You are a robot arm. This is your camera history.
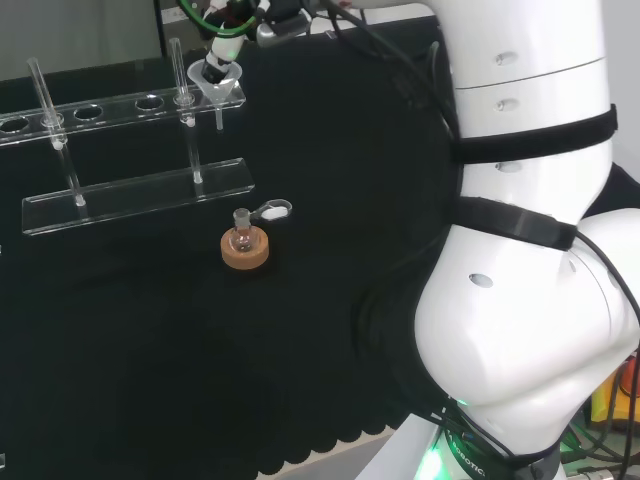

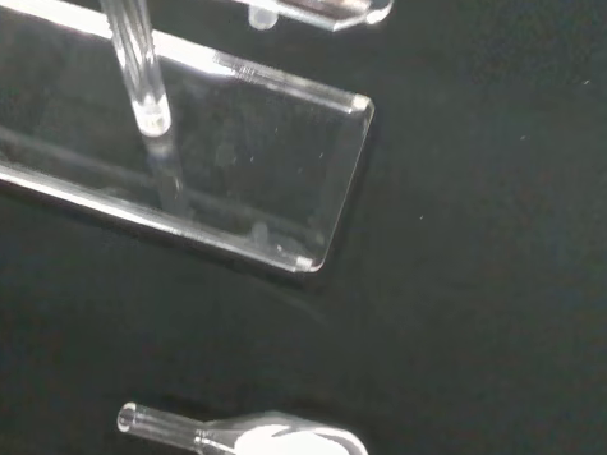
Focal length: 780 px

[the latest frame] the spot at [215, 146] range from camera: 0.378 m
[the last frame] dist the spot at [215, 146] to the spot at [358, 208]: 0.076 m
